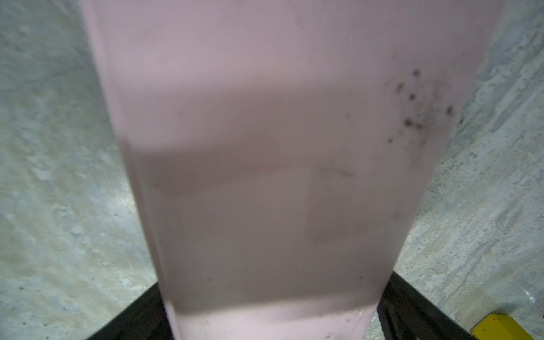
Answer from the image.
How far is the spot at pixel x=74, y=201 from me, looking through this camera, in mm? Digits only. 79
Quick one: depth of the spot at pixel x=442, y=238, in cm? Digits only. 11.9
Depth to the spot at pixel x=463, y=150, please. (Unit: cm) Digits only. 9.4
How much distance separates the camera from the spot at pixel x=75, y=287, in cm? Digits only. 9.7
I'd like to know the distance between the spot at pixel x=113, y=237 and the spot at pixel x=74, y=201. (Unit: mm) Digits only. 21
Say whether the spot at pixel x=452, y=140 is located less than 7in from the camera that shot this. yes
